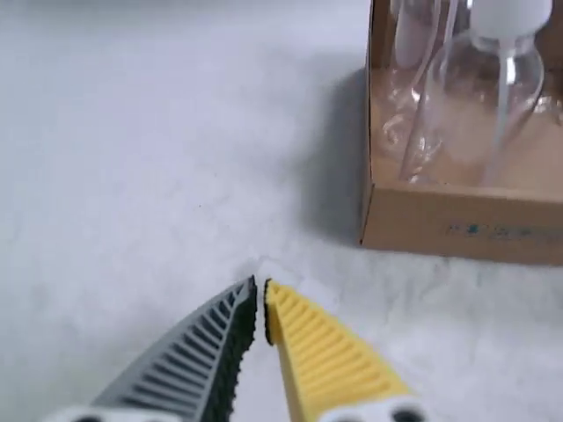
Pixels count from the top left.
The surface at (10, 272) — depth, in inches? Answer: about 8.3 in
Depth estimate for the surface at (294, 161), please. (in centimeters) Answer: about 24.5 cm
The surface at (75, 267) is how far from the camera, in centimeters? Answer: about 21.1 cm
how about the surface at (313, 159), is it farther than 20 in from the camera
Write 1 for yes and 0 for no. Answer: 0
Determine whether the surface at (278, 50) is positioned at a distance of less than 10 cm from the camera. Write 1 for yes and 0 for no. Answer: 0
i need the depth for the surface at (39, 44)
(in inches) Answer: about 13.0 in
